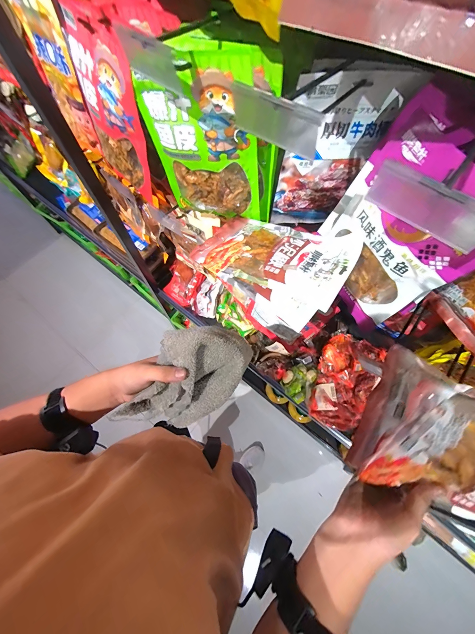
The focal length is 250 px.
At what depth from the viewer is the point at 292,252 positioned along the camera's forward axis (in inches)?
16.24

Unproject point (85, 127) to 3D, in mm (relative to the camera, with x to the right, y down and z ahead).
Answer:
(-351, -437, 587)

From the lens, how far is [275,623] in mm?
298

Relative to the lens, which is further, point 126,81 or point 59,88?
point 59,88

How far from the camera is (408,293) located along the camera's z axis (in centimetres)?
37.9

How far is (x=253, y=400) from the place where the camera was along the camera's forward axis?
1457 mm

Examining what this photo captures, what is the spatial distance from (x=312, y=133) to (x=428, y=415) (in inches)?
16.24

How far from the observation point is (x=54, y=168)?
3.121 ft

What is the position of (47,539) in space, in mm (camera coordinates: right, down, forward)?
(-145, 170, 194)

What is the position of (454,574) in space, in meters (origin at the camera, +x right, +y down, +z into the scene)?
(1.411, 1.674, 1.653)

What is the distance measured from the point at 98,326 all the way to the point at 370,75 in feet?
8.279

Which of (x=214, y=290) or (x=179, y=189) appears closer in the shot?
(x=179, y=189)

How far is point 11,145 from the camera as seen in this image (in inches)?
55.93

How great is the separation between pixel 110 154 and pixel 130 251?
1.541 feet

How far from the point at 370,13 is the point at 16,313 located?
2.651 metres

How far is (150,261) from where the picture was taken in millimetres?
1024

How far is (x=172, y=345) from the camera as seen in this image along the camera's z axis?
353mm

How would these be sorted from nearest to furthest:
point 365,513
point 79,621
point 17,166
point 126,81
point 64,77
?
point 79,621 → point 365,513 → point 126,81 → point 64,77 → point 17,166

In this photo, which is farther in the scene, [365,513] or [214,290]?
[214,290]

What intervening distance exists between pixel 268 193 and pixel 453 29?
0.340m

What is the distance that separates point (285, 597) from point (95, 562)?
24.3 cm

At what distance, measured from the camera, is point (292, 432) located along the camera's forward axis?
1374 mm

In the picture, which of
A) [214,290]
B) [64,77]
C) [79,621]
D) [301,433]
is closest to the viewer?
[79,621]
